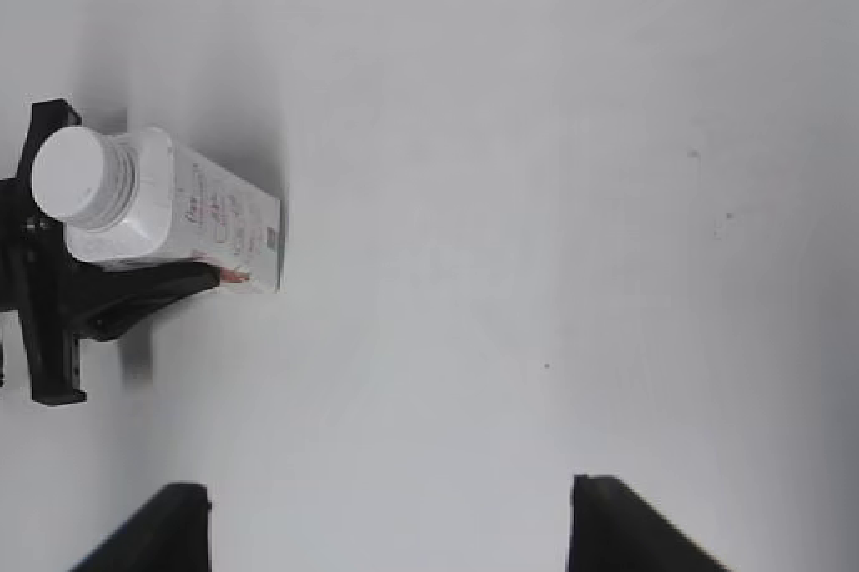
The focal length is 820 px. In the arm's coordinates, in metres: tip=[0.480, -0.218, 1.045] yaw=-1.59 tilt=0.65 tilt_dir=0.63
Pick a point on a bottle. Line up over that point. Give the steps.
Bottle: pixel (177, 207)
Spot straight below the gripper: (626, 466)
Offset right in the image ~ -0.172 m
Offset up in the image ~ 0.113 m
Image right, in the arm's axes = (cos(yaw), sin(yaw)) = (cos(-1.59), sin(-1.59)) = (-0.019, -1.000)
Image up, in the arm's axes = (-sin(yaw), cos(yaw)) = (1.000, -0.019)
Move = offset right * image right + offset up * image up = -0.172 * (-0.019, -1.000) + 0.113 * (1.000, -0.019) = (0.116, 0.170) m
New position = tip + move = (0.480, -0.218) + (0.116, 0.170) = (0.596, -0.048) m
Length of the move = sqrt(0.116**2 + 0.170**2) = 0.206 m
Already lined up (within 0.02 m)? 0.206 >= 0.02, so no
